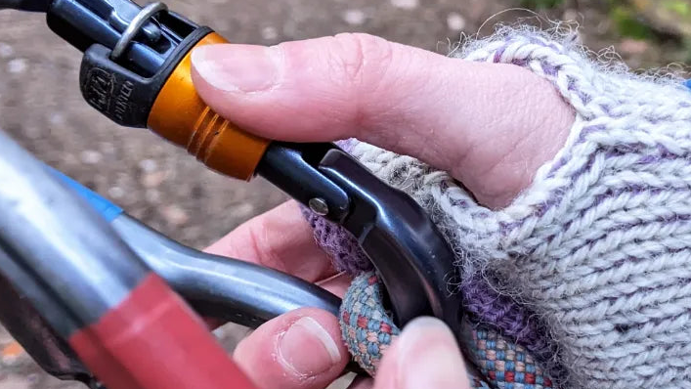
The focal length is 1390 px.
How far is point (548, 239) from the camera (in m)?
0.262
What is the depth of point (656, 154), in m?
0.268
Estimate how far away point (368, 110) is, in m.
0.263
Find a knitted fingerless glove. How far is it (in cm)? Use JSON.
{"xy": [618, 267], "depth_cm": 26.8}
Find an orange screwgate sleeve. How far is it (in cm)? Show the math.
Pixel: (203, 124)
Edge pixels: (167, 79), (249, 179)
Size in pixels = √((249 - 167)² + (179 - 79)²) = 129 px
Actual size ≈ 2.3 cm
Depth = focal length · actual size / size in pixels = 1390 · 2.3 / 129 = 24.8 cm
